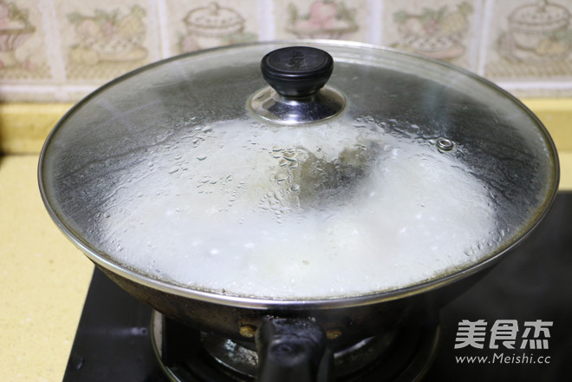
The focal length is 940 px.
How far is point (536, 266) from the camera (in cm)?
81.5
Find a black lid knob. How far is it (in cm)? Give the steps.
Location: (296, 70)
Endpoints: (262, 71), (333, 68)
Size in the image = √((333 - 262)² + (71 - 68)²) = 71 px
True size ≈ 4.7 cm
Distance from the camera = focal length × true size / size in the image = 940 × 4.7 / 71 = 62.2 cm
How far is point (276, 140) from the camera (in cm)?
61.4
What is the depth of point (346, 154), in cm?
60.4
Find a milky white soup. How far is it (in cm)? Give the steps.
Location: (300, 212)
Endpoints: (102, 215), (490, 212)
Size in the image = √((490 - 102)² + (215 - 212)²) = 388 px
True size ≈ 23.6 cm
Distance from the camera = focal length × true size / size in the image = 940 × 23.6 / 388 = 57.2 cm
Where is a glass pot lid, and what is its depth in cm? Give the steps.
Location: (299, 170)
Endpoints: (39, 174), (555, 167)
Size in the image = √((555 - 39)² + (174 - 167)²) = 516 px
True size ≈ 32.9 cm
Distance from the camera = focal length × true size / size in the image = 940 × 32.9 / 516 = 59.9 cm
